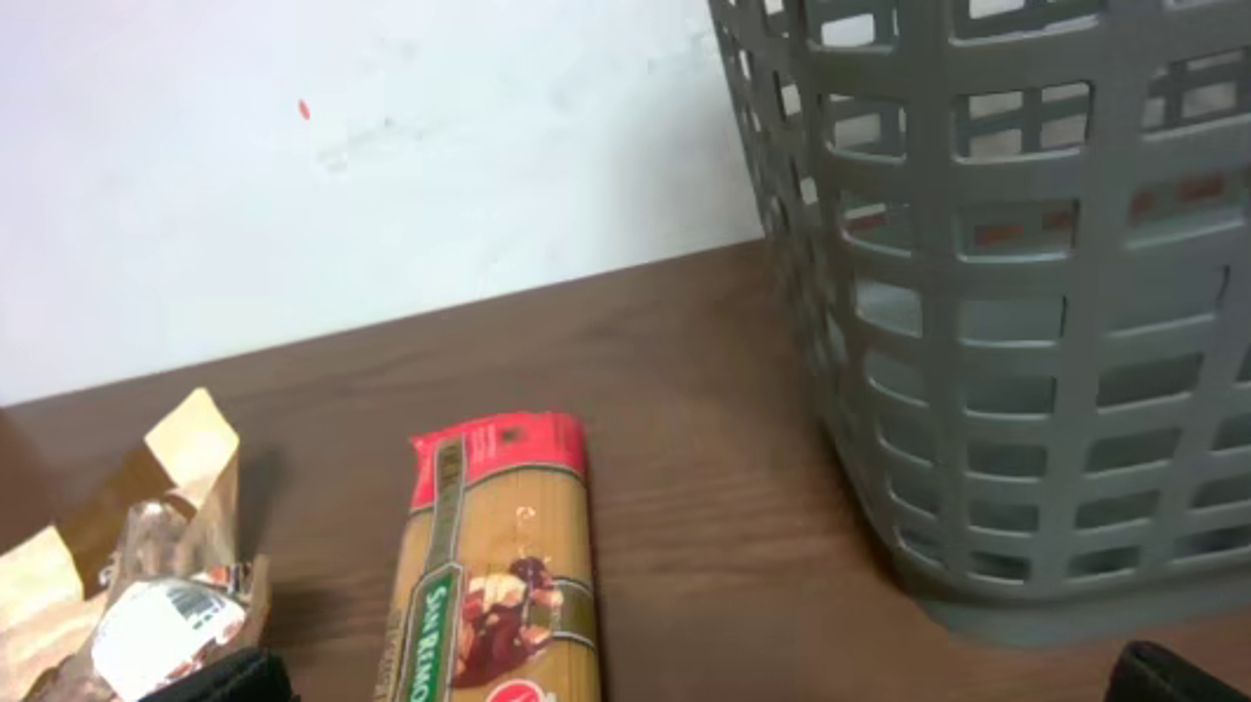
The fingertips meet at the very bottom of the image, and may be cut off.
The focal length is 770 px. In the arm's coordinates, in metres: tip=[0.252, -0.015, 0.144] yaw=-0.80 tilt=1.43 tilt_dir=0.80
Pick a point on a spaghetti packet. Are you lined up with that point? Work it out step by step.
Spaghetti packet: at (487, 635)
Where the gripper would land, going straight down: below the image
Error right in the image ≈ -0.085 m
Error up in the image ≈ 0.125 m
Image right, in the arm's axes = (cos(yaw), sin(yaw)) = (cos(-0.80), sin(-0.80)) = (0.697, -0.717)
Image up, in the arm's axes = (-sin(yaw), cos(yaw)) = (0.717, 0.697)
Move = error right × image right + error up × image up = -0.085 × (0.697, -0.717) + 0.125 × (0.717, 0.697) = (0.030, 0.148) m
New position = tip + move = (0.252, -0.015) + (0.030, 0.148) = (0.282, 0.133) m
Length of the move = √(0.030² + 0.148²) = 0.151 m
Lined up (within 0.02 m)? 0.151 ≥ 0.02, so no
